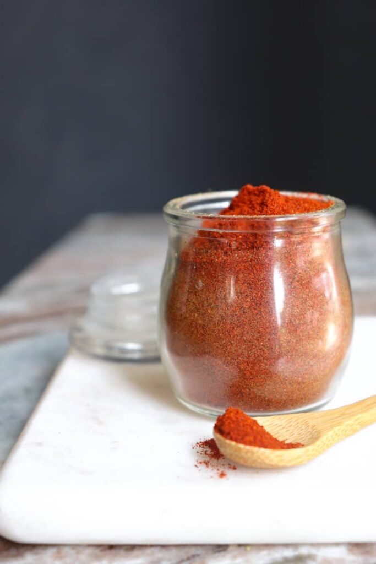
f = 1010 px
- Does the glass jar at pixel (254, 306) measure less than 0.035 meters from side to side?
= No.
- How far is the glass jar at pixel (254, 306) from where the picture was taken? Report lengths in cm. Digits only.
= 31.4
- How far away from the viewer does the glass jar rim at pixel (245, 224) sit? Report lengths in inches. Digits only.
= 12.2
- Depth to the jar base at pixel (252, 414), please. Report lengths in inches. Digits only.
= 12.7
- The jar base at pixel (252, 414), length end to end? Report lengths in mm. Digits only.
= 49
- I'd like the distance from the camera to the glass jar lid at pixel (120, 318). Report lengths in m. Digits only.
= 0.422
